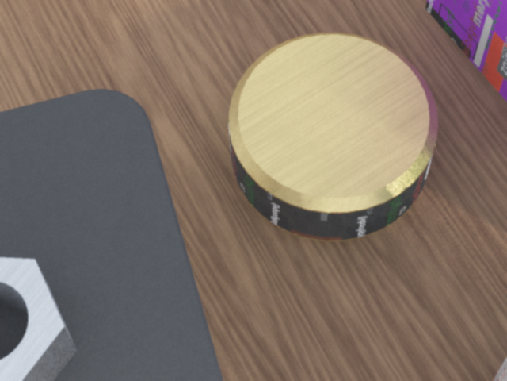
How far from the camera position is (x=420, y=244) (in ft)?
1.44

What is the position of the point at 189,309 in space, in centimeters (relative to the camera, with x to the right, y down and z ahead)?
(-1.9, 3.5, 31.3)

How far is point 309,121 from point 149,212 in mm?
119

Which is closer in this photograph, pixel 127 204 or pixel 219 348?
pixel 127 204

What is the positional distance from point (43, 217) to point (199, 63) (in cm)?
17.4

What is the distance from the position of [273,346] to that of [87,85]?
0.15 meters

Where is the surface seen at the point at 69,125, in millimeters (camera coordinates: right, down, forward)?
(-59, -21, 342)

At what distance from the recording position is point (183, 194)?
0.45 m

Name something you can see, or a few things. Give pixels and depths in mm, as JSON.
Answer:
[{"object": "can", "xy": [332, 136], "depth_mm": 424}]

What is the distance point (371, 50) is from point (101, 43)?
128 mm

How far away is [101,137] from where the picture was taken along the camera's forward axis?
0.34 m

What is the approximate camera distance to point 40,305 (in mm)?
292

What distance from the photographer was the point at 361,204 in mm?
413

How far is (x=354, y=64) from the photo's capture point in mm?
440

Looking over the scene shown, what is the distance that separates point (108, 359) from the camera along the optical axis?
0.31 m

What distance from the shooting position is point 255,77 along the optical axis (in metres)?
0.44

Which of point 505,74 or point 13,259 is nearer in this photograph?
point 13,259

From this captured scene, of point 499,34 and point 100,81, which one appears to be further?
point 100,81
